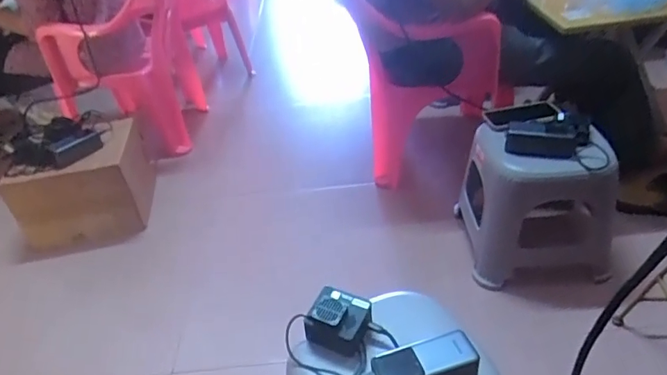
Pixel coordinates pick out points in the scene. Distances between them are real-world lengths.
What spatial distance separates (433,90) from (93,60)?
1006 millimetres

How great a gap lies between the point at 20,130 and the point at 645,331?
6.363 feet

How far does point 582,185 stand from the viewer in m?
1.02

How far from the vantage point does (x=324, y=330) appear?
68.9 centimetres

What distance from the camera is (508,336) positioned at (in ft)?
3.63

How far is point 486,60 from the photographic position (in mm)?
1269

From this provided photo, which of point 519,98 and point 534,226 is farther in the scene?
point 519,98

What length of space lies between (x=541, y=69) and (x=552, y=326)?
2.006ft

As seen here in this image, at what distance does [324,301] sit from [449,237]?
2.211ft

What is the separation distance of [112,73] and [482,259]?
4.163 ft

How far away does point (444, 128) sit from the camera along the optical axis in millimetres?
1555

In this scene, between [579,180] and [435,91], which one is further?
[435,91]

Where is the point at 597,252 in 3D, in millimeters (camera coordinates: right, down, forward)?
(581, 143, 1099)

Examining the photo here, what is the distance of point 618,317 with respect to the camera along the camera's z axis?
3.339 feet

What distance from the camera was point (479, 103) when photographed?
166.8cm

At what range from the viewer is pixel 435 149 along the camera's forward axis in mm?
1557

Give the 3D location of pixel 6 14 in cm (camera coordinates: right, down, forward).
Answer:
(-97.2, -51.4, 148.8)

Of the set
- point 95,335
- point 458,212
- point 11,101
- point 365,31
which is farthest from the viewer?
point 11,101

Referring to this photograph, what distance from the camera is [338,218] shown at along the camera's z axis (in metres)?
1.61

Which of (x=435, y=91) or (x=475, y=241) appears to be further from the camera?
(x=435, y=91)

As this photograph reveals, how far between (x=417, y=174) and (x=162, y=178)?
0.78 meters

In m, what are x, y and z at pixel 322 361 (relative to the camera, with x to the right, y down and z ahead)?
(-0.016, 0.247, 0.709)

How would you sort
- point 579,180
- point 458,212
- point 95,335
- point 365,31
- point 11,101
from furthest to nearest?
point 11,101
point 95,335
point 458,212
point 365,31
point 579,180
